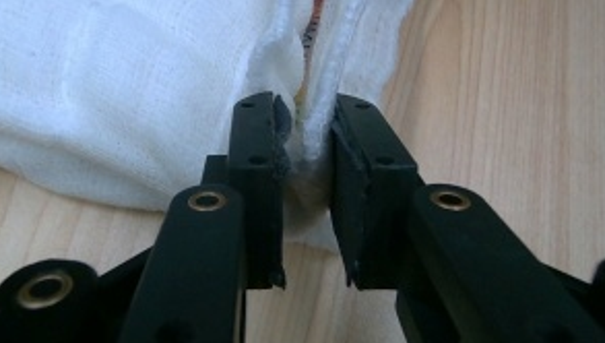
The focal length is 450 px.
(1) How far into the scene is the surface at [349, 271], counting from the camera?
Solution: 8.9 cm
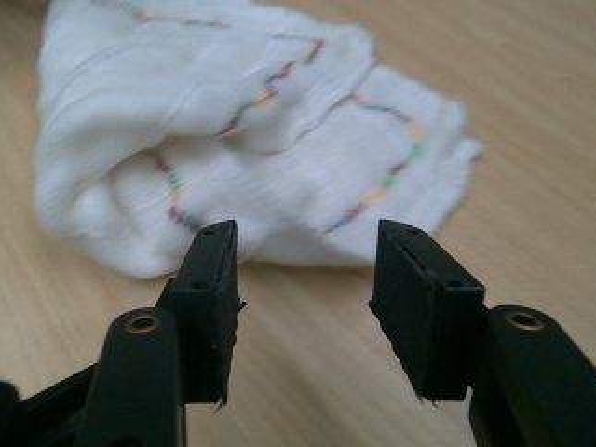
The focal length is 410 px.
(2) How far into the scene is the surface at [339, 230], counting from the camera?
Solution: 16.0 cm
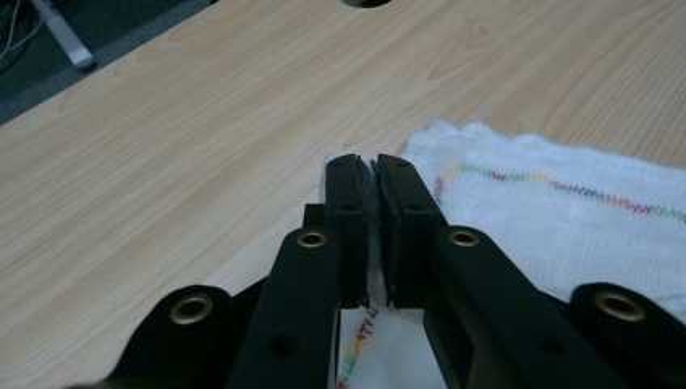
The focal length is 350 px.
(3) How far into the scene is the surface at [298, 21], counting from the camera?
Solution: 26.5 cm
